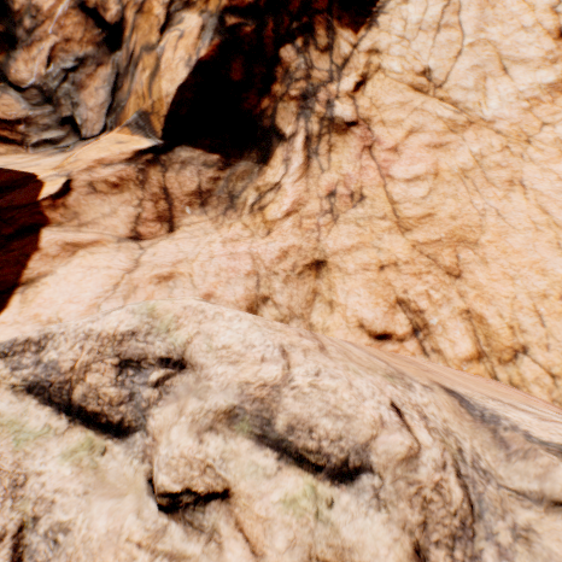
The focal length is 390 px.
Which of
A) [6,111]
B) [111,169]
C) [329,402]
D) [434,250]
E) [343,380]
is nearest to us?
[329,402]

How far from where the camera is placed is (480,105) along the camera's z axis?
10857 millimetres

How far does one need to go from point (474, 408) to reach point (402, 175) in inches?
276

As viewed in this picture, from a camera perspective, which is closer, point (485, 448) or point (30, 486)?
point (485, 448)

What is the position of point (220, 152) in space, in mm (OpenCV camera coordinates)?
(-1706, -3717, 11146)

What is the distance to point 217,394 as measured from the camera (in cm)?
424

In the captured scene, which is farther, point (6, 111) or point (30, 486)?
point (6, 111)

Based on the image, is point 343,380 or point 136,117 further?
point 136,117

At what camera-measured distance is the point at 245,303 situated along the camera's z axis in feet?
26.2

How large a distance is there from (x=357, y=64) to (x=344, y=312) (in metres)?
7.84

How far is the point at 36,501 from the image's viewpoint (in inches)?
175

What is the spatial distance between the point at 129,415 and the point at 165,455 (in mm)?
964

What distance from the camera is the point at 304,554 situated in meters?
3.19

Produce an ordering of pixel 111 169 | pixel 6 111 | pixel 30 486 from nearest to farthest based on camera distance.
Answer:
1. pixel 30 486
2. pixel 111 169
3. pixel 6 111

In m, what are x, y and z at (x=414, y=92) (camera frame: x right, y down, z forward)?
(4.00, -5.63, 10.94)

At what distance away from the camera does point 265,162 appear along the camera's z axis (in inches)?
450

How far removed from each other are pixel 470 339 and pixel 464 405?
4249mm

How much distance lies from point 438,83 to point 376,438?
11.3 m

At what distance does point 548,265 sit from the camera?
27.1 feet

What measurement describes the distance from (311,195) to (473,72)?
266 inches

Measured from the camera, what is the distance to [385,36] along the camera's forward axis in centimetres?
1139

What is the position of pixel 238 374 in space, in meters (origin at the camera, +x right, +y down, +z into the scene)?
(-0.44, 1.00, 4.27)

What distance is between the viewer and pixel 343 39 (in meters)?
11.1
